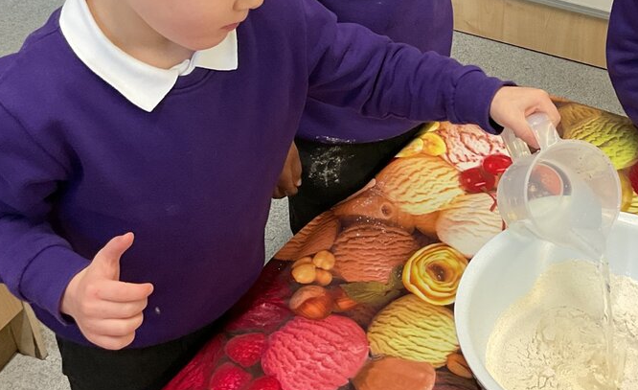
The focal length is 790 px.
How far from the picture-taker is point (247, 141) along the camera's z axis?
61 cm

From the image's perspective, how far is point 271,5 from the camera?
2.03 feet

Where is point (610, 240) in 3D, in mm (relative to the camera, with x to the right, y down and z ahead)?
(236, 36, 642)

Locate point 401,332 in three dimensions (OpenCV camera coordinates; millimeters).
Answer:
(64, 106, 611)

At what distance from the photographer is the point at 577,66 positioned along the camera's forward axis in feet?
6.15

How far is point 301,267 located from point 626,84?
0.40 metres

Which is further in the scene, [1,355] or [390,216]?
[1,355]

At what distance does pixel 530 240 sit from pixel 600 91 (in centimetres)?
126

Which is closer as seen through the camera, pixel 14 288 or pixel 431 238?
pixel 14 288

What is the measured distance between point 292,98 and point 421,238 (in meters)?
0.17

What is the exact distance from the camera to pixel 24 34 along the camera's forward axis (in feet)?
6.51

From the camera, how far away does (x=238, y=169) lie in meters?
0.61

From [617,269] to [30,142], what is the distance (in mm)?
460

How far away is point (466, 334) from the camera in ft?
1.82

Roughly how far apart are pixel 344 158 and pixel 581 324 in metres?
0.36

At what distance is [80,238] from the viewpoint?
0.60 metres

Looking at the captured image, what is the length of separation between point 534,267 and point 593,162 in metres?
0.10

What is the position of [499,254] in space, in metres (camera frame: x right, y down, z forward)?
(0.14, 0.05, 0.62)

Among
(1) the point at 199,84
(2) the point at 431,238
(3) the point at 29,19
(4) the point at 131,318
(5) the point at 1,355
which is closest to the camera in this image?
(4) the point at 131,318

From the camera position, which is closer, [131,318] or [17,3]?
[131,318]

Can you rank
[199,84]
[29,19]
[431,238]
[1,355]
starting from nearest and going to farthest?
[199,84], [431,238], [1,355], [29,19]

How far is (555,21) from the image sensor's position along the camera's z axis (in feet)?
6.10

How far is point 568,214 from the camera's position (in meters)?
0.61
